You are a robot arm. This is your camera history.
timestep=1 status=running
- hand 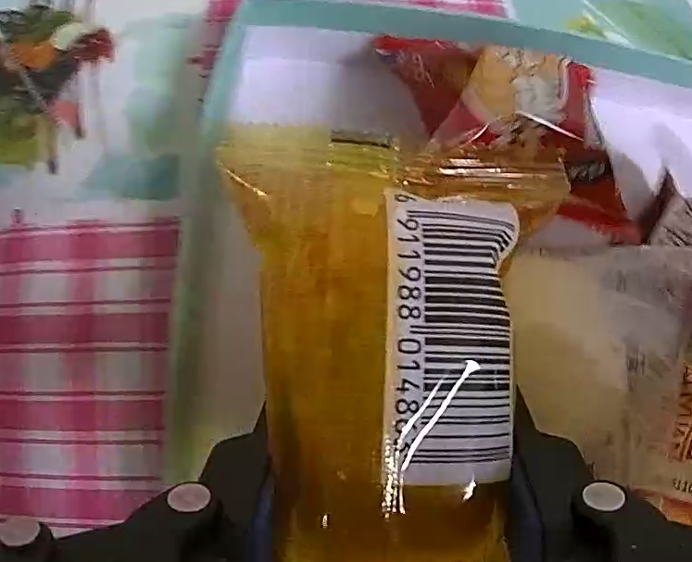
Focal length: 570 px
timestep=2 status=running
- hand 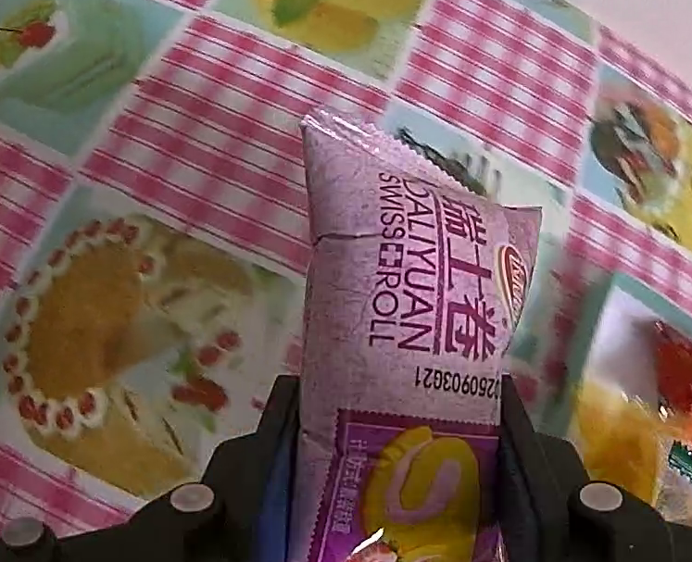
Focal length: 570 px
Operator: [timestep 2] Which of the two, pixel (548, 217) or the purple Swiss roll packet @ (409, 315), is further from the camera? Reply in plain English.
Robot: Farther: pixel (548, 217)
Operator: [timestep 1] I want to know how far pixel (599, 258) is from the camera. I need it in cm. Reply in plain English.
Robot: Depth: 13.5 cm.
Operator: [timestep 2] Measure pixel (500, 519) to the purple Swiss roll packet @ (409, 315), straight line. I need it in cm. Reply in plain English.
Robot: It comes to 4.1 cm.
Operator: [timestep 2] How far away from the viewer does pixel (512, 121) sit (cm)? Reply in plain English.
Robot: Maybe 31.6 cm.
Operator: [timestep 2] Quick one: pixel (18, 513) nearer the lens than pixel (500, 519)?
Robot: No.
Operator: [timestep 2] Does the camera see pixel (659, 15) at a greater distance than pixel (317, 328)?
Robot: Yes.
